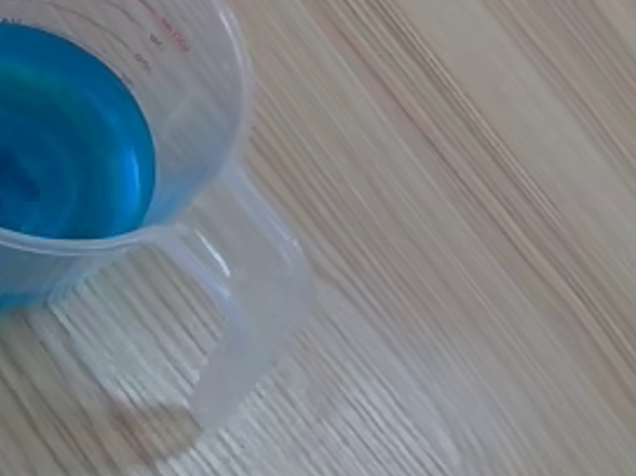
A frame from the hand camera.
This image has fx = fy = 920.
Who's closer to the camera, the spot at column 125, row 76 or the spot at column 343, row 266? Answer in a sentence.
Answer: In this photo, of the spot at column 125, row 76 and the spot at column 343, row 266, the one closer to the camera is the spot at column 125, row 76.
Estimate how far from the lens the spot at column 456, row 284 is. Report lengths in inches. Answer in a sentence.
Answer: From where the picture was taken, the spot at column 456, row 284 is about 14.4 inches away.
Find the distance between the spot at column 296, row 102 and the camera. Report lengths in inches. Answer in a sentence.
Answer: Looking through the camera, the spot at column 296, row 102 is about 14.1 inches away.
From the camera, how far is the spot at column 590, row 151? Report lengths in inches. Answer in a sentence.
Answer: Judging by eye, the spot at column 590, row 151 is 17.1 inches from the camera.
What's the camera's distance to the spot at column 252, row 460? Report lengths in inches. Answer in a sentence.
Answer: The distance from the camera to the spot at column 252, row 460 is 12.0 inches.
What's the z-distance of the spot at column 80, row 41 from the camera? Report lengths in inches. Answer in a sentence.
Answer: Relative to the camera, the spot at column 80, row 41 sits at a depth of 10.7 inches.
